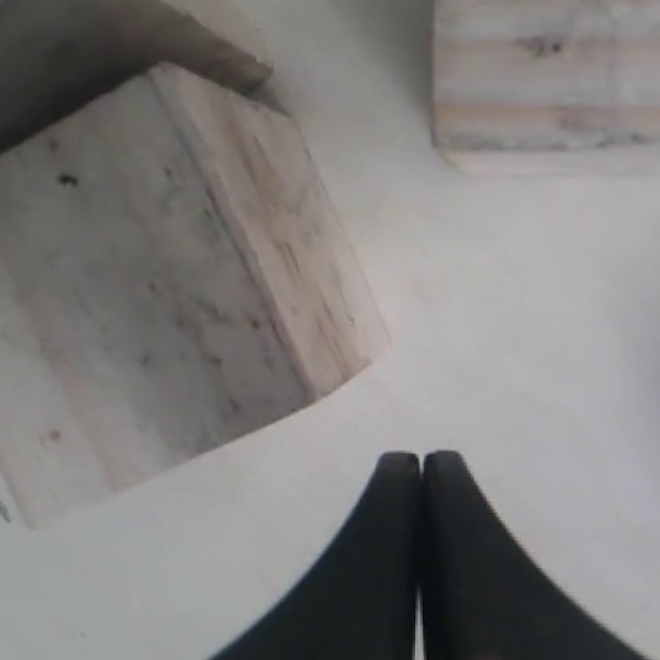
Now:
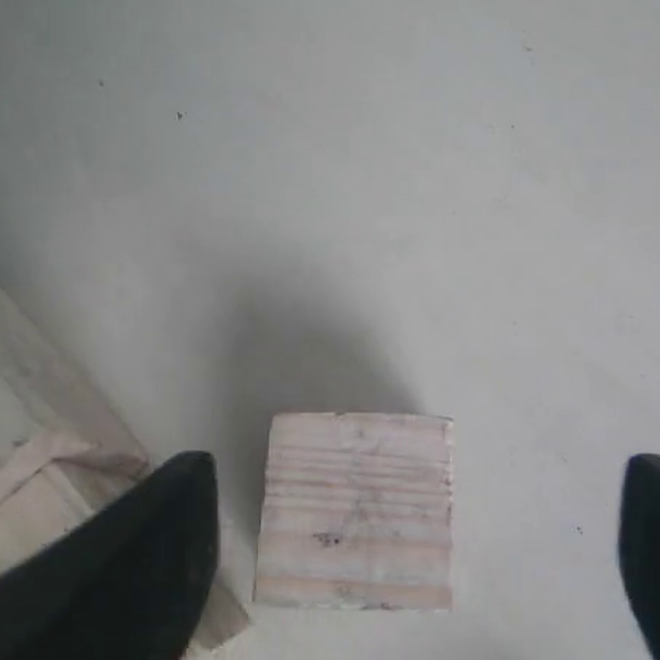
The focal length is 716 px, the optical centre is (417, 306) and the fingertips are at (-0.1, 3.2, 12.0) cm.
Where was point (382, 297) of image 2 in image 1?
out of view
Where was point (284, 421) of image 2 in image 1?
out of view
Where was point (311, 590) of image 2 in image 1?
[519, 123]
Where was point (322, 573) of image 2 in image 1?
[535, 97]
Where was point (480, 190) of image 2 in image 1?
out of view
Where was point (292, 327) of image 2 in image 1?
out of view
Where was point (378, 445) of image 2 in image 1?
out of view
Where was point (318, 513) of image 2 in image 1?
[525, 8]
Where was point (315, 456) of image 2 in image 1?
out of view
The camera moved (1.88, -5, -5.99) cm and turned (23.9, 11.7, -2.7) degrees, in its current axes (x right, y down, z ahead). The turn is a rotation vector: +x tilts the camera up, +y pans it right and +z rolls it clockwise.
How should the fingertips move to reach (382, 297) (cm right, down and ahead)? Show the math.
Match in image 1: out of view, so can't triangulate
Depth by eye ≈ 25.9 cm
Right of the camera = (x − centre x) × depth ÷ focal length = (382 − 417) × 25.9 ÷ 716 = -1.3 cm
Down from the camera = (y − centre y) × depth ÷ focal length = (297 − 306) × 25.9 ÷ 716 = -0.3 cm
From the fingertips = (right, down, depth) − fingertips = (-1.3, -0.3, 25.9) − (-0.1, 3.2, 12.0) = (-1.2, -3.5, 13.9) cm
Between the fingers? no
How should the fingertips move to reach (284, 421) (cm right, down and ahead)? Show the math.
Match in image 1: out of view, so can't triangulate
Depth by eye ≈ 19.5 cm
Right of the camera = (x − centre x) × depth ÷ focal length = (284 − 417) × 19.5 ÷ 716 = -3.6 cm
Down from the camera = (y − centre y) × depth ÷ focal length = (421 − 306) × 19.5 ÷ 716 = 3.1 cm
From the fingertips = (right, down, depth) − fingertips = (-3.6, 3.1, 19.5) − (-0.1, 3.2, 12.0) = (-3.5, -0.1, 7.5) cm
Between the fingers? no
